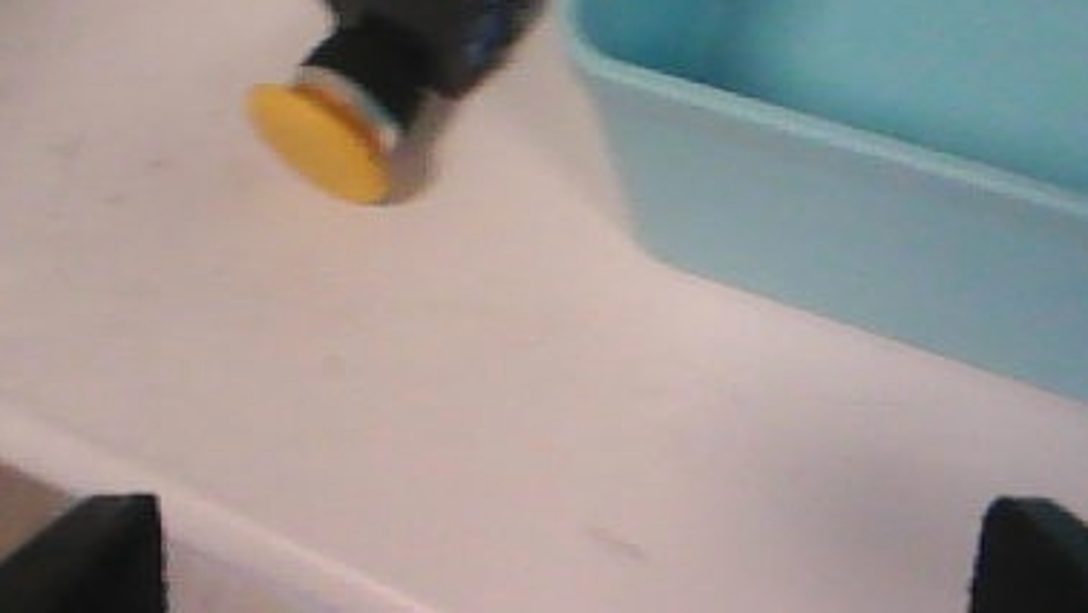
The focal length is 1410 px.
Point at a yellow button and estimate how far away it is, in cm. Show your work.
Pixel: (318, 133)
Opposite edges: (266, 83), (382, 199)
Size in pixels = √((382 − 266)² + (199 − 83)²) = 164 px
Physical size ≈ 3.7 cm
Depth = focal length × physical size ÷ size in pixels = 1410 × 3.7 ÷ 164 = 31.8 cm
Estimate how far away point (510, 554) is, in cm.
30.7
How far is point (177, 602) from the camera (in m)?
1.064
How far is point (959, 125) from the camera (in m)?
0.339
